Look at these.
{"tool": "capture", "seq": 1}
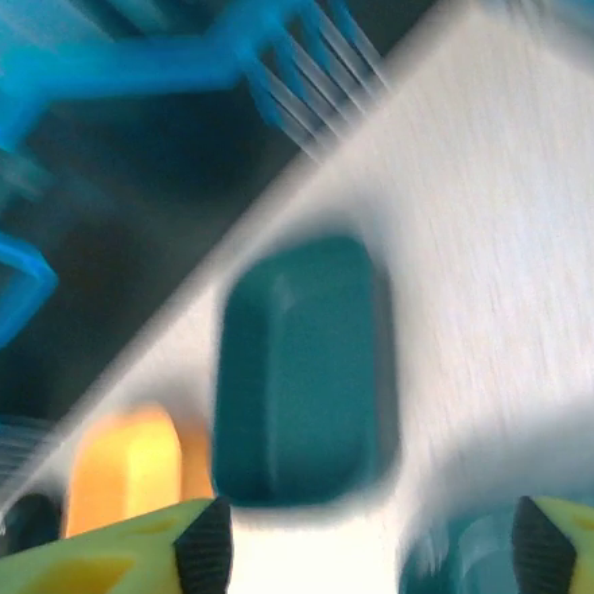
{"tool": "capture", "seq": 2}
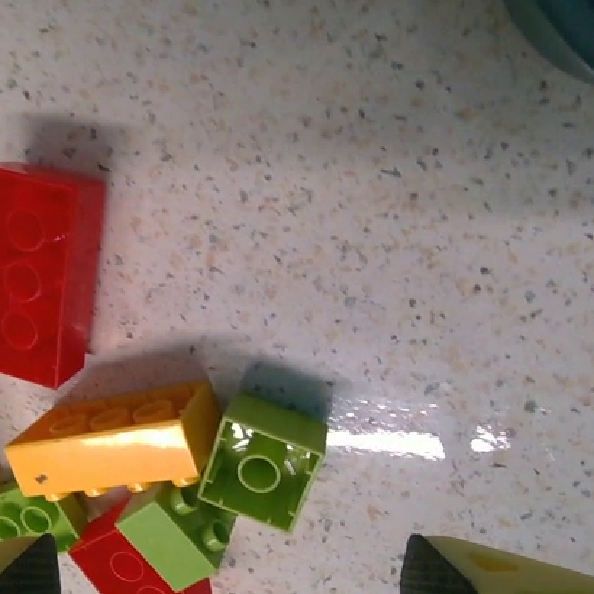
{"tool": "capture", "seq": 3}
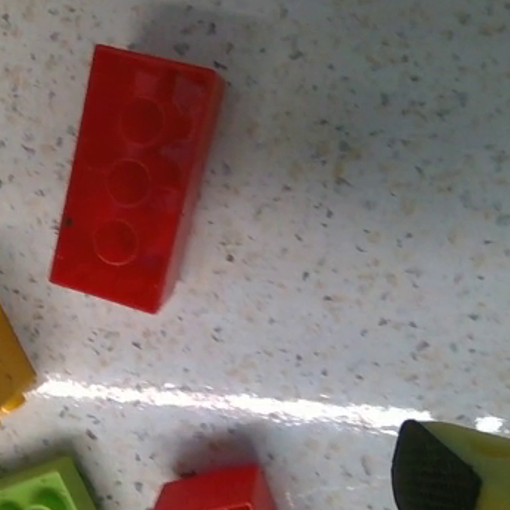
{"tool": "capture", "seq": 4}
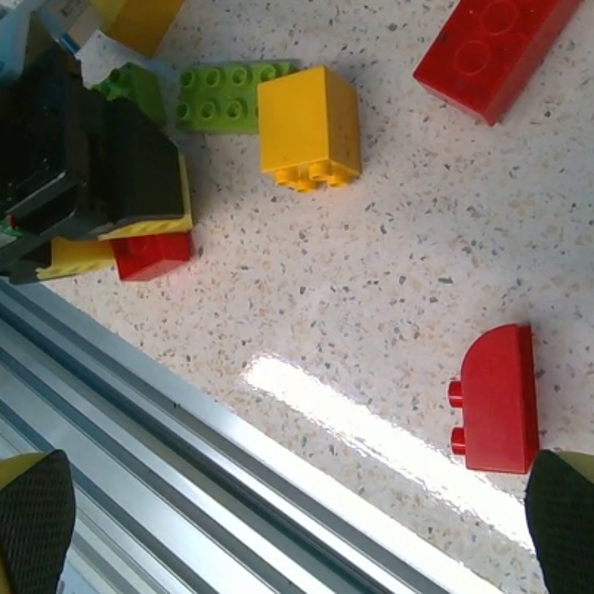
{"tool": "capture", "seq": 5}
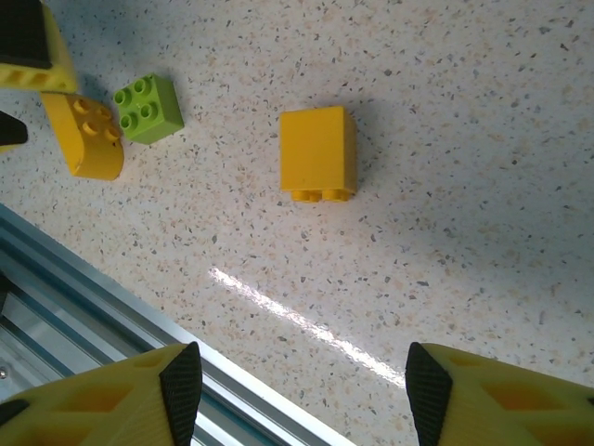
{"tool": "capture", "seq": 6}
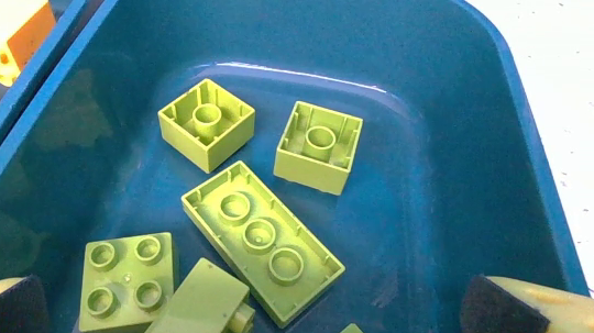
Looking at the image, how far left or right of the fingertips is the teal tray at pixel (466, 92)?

To line the gripper up with the teal tray at pixel (466, 92), it needs to move 9.3 cm to the right.

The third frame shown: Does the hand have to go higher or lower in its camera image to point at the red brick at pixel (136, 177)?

To point right at the red brick at pixel (136, 177), the image-frame shift for the gripper is up.

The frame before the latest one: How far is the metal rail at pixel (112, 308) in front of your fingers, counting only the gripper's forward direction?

The gripper's remaining advance to be level with the metal rail at pixel (112, 308) is 14.1 cm.

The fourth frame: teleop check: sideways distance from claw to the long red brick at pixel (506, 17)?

Taken left-right from the claw, the long red brick at pixel (506, 17) is located 7.3 cm to the right.

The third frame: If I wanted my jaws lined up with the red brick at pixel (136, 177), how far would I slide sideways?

Laterally, the red brick at pixel (136, 177) lies away from the gripper tips by 1.3 cm to the left.

